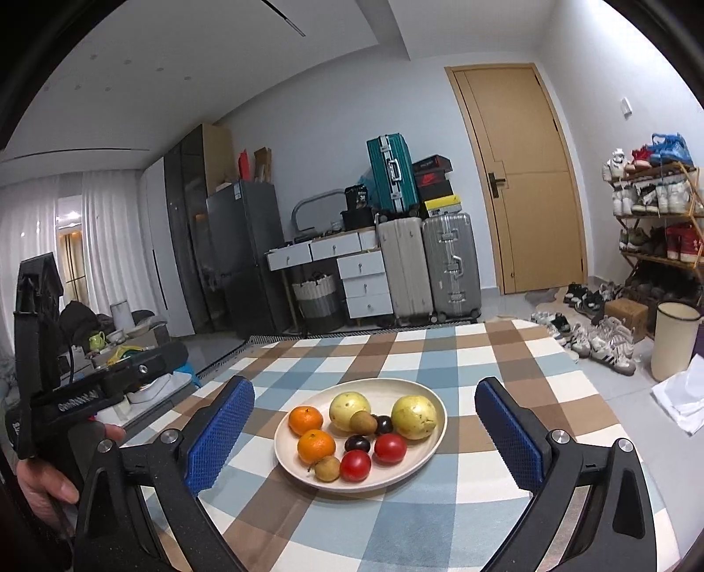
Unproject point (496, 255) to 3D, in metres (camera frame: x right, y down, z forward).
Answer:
(1.213, -0.456, 2.270)

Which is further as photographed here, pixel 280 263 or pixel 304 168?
pixel 304 168

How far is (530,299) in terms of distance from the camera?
202.6cm

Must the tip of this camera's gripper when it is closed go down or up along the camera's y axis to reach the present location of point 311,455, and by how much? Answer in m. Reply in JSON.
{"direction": "down", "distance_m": 0.116}

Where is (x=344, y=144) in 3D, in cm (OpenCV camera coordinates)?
(-20.1, -158.4, 233.7)

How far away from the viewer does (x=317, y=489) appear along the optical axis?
0.725 ft

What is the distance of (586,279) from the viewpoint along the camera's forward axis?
2036 mm

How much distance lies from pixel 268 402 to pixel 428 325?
167.9cm

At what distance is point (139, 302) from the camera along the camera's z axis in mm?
2843

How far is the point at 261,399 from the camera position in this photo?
0.421 metres

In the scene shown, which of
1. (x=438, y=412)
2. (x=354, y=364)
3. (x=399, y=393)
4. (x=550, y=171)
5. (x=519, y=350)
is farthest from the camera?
(x=550, y=171)

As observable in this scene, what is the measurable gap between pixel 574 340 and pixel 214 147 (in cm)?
364.7

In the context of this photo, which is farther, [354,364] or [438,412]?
[354,364]

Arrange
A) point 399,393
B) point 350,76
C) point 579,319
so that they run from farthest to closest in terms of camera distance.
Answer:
point 350,76 > point 579,319 > point 399,393

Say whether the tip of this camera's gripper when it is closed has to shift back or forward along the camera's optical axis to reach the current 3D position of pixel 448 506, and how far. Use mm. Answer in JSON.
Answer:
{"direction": "forward", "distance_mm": 44}

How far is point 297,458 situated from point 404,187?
1947 mm

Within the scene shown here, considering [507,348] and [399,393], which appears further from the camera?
[507,348]

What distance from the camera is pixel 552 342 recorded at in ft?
1.304

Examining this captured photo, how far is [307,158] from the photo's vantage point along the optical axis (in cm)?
247.1

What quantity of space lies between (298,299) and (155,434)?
2.043 m

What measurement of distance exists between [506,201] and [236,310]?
9.329 ft

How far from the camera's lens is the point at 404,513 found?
178mm

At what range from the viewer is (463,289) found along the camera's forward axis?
6.116 feet

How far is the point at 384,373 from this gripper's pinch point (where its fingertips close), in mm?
331

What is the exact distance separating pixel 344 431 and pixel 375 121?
8.902ft

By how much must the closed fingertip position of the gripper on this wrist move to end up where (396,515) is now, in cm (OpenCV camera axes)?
(2.5, 14.3, 4.8)

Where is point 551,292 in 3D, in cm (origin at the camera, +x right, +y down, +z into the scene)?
(170.4, -11.3, 205.2)
